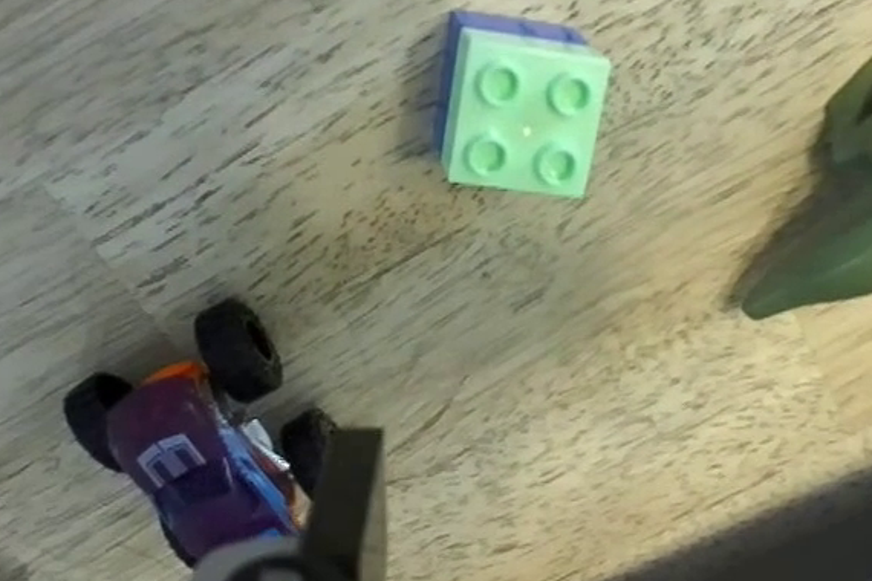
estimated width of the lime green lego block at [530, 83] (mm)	36
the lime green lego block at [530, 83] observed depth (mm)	253
